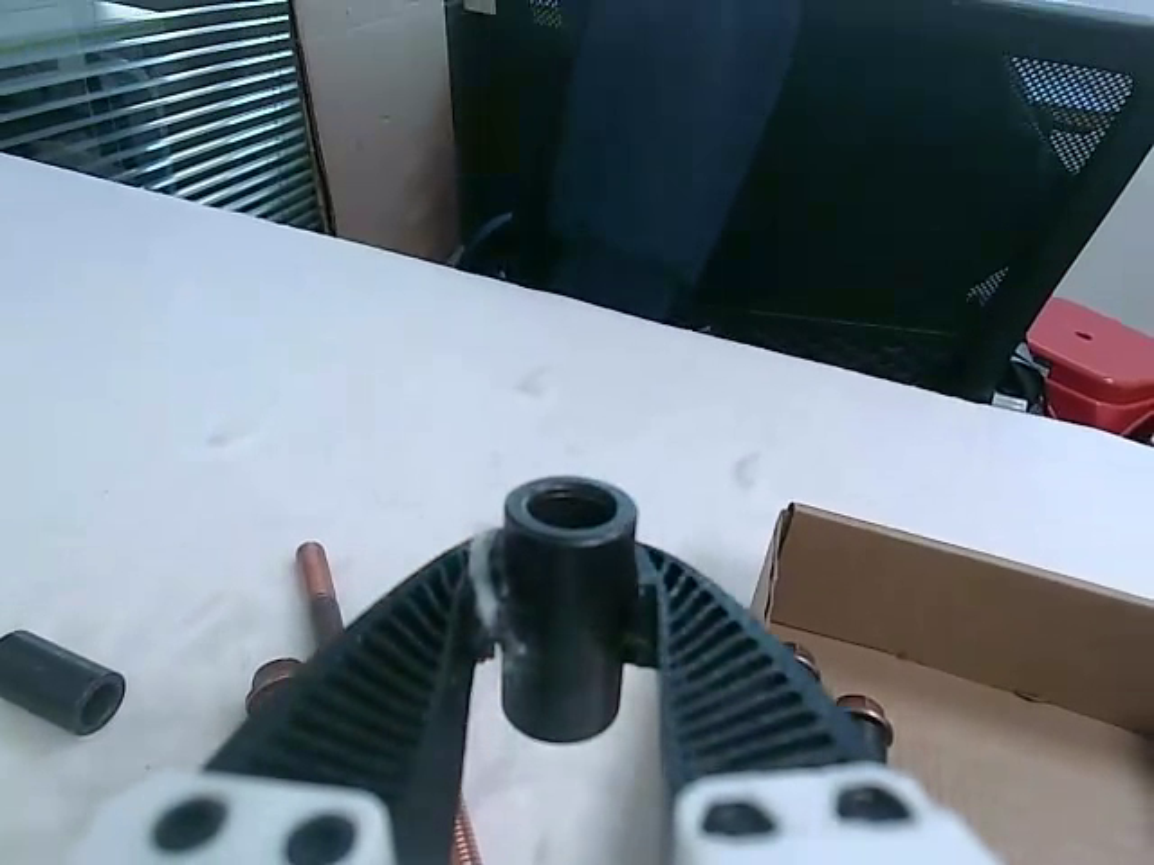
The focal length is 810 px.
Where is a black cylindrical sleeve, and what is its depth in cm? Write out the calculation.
Position in the image: (567, 622)
Endpoints: (568, 478), (568, 741)
Span in pixels = 741 − 478 = 263 px
Actual span ≈ 4.0 cm
Depth = focal length × actual span / span in pixels = 810 × 4.0 / 263 = 12.3 cm
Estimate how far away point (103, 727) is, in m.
0.225
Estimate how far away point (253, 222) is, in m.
0.514
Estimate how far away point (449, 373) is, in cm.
40.1
